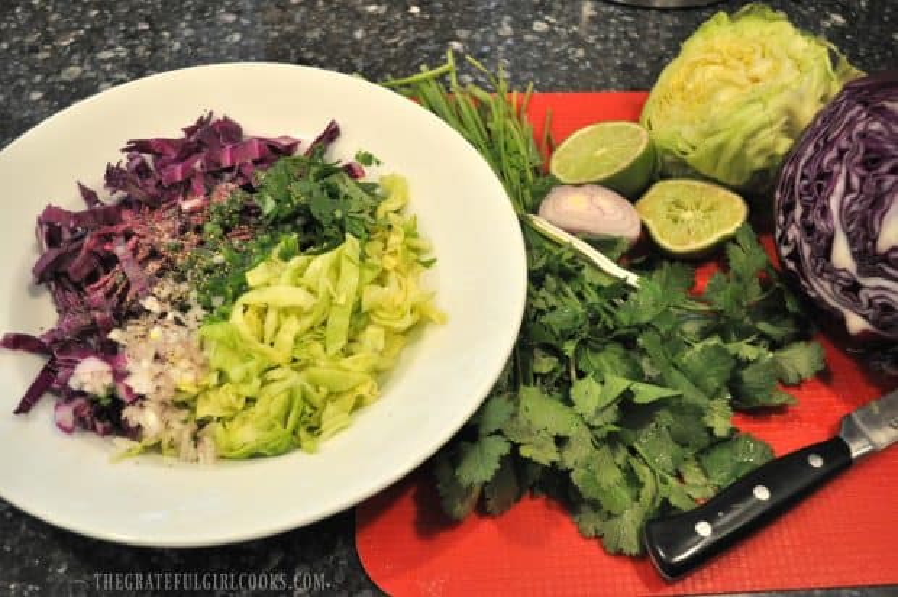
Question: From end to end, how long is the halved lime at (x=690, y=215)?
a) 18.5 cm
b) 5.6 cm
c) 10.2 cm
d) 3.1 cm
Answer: b)

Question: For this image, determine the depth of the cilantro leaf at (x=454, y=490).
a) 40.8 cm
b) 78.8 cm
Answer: a)

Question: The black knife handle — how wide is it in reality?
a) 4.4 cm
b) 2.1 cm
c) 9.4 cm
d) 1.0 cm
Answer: b)

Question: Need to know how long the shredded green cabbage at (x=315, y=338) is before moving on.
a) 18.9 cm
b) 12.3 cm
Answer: b)

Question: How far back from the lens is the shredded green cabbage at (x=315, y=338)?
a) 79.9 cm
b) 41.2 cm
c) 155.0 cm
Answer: b)

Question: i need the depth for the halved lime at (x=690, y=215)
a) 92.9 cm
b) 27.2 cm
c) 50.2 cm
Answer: c)

